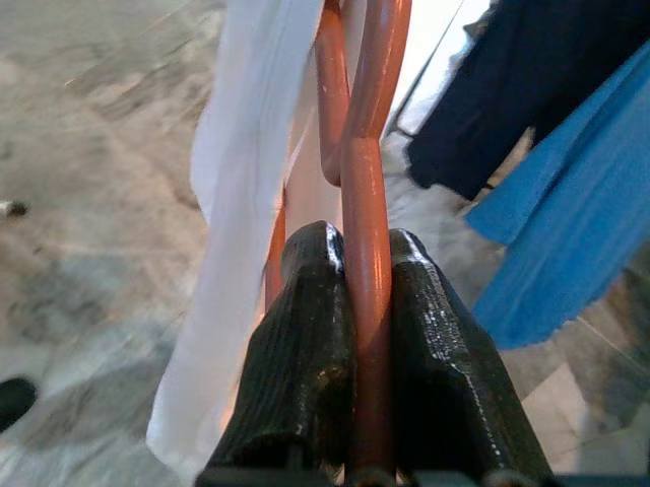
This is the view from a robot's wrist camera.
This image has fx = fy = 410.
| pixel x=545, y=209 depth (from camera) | 60.1cm |
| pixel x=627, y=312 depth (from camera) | 106.3cm |
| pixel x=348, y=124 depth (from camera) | 8.1cm |
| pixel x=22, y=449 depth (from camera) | 65.1cm |
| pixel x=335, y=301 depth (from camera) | 6.4cm |
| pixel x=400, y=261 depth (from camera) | 7.3cm |
